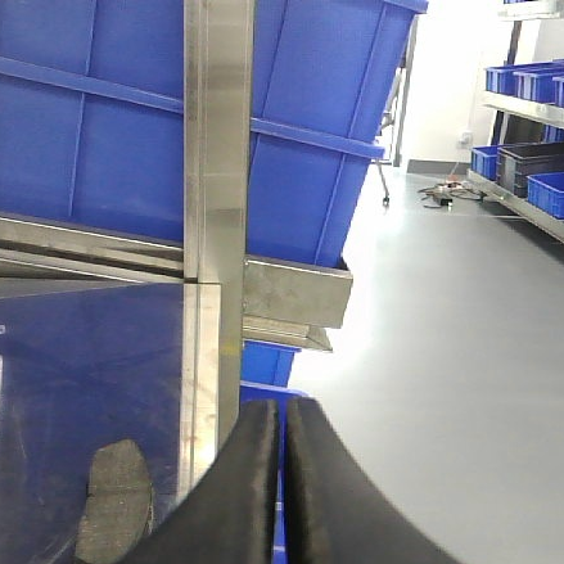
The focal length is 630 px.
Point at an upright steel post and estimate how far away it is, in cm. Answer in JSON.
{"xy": [219, 193], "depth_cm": 63.4}
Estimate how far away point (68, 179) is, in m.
0.710
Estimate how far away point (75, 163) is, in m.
0.703
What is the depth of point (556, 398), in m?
2.087
